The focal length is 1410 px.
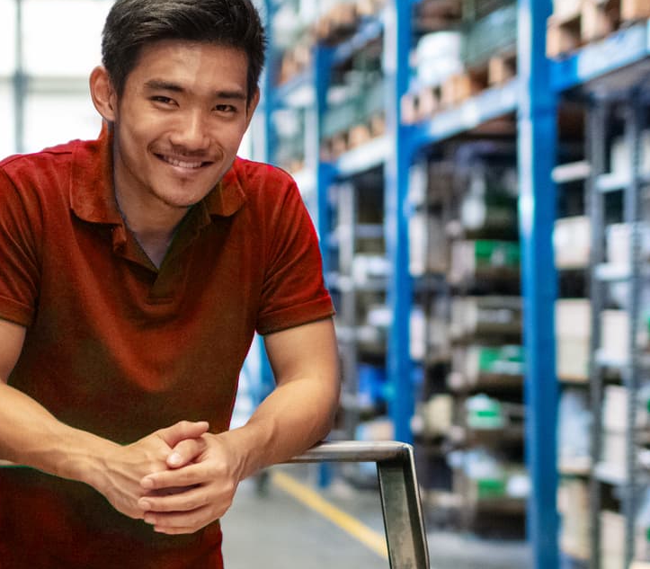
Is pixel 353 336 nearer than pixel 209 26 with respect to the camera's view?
No

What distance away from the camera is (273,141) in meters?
17.1

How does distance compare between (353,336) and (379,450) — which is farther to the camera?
(353,336)

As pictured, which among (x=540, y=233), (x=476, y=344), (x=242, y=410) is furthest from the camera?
(x=242, y=410)

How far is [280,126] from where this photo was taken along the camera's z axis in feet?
91.4

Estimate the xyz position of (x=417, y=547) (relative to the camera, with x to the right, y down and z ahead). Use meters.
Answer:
(0.15, 0.42, 2.27)

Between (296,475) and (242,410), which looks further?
(242,410)

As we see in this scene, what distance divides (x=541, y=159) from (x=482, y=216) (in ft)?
7.87

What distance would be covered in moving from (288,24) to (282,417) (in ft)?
76.2

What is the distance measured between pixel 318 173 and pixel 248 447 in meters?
11.5

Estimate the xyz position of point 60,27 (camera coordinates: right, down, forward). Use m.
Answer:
(-4.63, -4.50, 24.63)

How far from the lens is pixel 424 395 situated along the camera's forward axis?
443 inches

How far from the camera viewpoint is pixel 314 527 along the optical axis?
419 inches

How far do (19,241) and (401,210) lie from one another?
8.21 meters

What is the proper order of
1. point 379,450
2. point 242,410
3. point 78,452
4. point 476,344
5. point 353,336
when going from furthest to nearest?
1. point 242,410
2. point 353,336
3. point 476,344
4. point 379,450
5. point 78,452

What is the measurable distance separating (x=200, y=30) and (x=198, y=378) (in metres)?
0.53

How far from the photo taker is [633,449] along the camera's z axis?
23.3 feet

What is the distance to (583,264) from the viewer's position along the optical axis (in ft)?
26.8

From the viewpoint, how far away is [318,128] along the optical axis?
1334 cm

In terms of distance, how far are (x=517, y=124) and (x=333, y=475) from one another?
502 cm

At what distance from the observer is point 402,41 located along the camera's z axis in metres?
10.2

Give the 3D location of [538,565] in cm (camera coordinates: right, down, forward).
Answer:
(113, 150, 756)

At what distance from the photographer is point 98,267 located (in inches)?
84.8
